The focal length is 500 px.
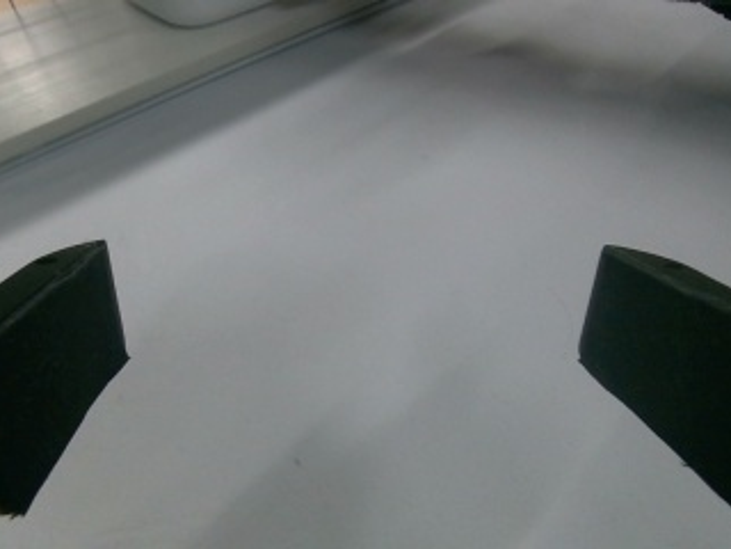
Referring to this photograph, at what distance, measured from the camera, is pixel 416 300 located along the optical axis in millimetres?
180

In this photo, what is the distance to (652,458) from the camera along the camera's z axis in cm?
14.7

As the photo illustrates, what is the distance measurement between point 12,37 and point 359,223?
25.7cm

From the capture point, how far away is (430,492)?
0.450 feet

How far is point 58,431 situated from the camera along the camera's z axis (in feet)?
0.230

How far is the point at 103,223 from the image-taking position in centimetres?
20.0

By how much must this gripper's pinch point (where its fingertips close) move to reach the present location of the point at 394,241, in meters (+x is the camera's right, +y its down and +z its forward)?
(0.012, -0.015, 0.087)

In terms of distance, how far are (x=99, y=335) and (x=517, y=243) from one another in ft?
0.526

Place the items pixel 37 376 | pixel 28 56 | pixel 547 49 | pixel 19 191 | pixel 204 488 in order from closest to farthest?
pixel 37 376
pixel 204 488
pixel 19 191
pixel 28 56
pixel 547 49

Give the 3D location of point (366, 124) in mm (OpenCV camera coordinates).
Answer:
(0, -76, 252)

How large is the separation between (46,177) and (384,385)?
0.186 metres

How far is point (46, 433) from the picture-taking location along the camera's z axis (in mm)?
68

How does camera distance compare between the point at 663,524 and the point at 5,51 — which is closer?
the point at 663,524

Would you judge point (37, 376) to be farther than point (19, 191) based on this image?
No

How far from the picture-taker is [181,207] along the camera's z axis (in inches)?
8.22

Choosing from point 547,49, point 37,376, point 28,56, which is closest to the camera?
point 37,376

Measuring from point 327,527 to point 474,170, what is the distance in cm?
16.2

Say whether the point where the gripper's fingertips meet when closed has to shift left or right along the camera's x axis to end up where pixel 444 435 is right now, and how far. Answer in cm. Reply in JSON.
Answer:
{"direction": "right", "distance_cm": 2.4}

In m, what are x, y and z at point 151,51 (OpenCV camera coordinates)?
(-0.121, -0.126, 0.269)

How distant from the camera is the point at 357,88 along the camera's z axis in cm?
27.6

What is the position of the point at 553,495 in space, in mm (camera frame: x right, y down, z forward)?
(50, 60, 139)

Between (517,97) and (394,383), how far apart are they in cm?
18.6

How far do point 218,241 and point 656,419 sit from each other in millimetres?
158

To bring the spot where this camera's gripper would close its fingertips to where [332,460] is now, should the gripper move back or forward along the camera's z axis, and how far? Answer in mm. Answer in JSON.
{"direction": "forward", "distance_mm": 29}

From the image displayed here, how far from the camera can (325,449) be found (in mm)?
143

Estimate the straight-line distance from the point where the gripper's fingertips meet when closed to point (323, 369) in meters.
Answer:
0.057

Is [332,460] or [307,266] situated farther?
[307,266]
